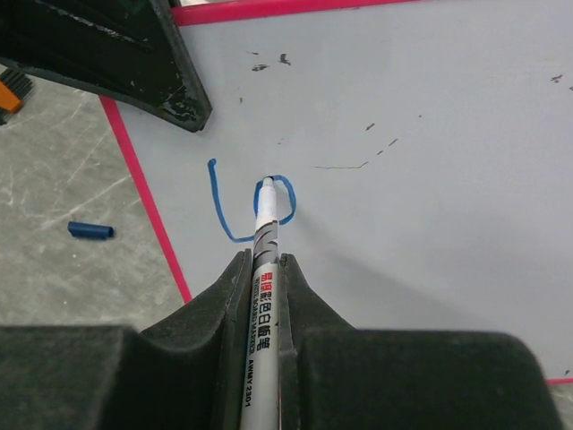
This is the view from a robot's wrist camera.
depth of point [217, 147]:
18 centimetres
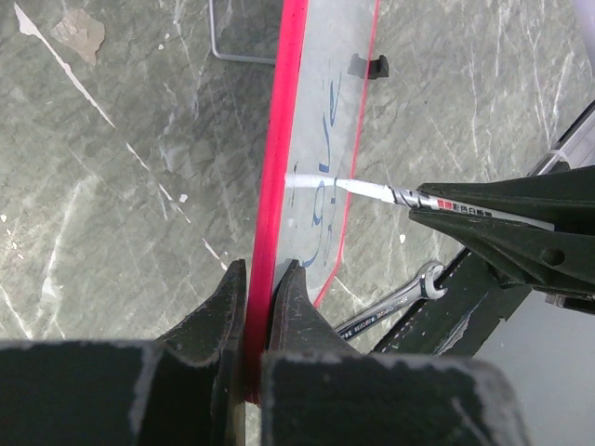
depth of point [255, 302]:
10 centimetres
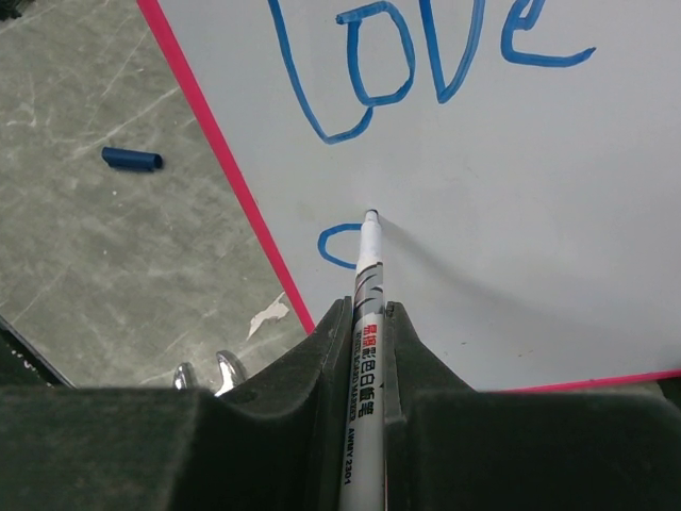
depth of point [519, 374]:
25 centimetres
